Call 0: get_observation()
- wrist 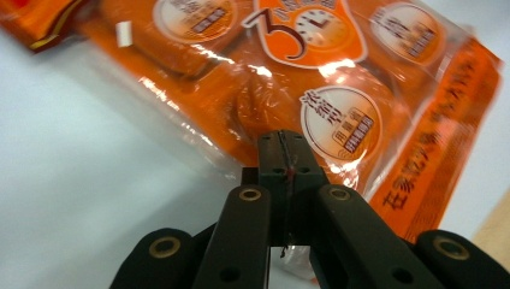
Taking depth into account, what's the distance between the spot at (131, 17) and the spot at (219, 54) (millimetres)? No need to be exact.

roughly 38 millimeters

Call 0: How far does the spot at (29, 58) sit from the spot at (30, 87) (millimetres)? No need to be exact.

roughly 16 millimeters

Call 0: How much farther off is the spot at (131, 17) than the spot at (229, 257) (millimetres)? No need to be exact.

roughly 52 millimeters

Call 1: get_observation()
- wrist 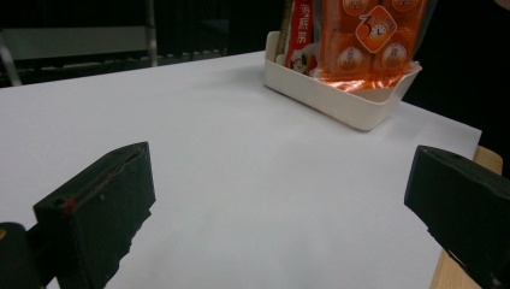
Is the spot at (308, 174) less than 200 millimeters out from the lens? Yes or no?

no

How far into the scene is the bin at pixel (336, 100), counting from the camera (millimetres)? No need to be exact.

roughly 395 millimeters

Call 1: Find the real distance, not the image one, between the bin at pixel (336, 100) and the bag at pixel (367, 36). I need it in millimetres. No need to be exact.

roughly 97 millimeters

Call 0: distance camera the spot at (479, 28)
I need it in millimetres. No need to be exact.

roughly 181 millimeters

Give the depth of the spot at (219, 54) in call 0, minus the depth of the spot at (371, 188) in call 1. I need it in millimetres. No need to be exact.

-188 millimeters

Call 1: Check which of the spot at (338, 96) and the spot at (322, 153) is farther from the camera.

the spot at (338, 96)

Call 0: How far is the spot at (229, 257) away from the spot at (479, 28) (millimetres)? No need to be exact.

roughly 232 millimeters

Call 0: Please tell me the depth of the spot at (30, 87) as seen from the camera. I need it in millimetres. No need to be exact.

roughly 116 millimeters

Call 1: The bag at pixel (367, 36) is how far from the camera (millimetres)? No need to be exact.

roughly 368 millimeters

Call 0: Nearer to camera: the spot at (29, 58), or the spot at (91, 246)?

the spot at (91, 246)

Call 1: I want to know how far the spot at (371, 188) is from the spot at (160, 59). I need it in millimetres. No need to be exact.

roughly 2439 millimeters

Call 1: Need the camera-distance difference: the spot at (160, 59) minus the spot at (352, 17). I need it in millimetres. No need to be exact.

roughly 2006 millimeters

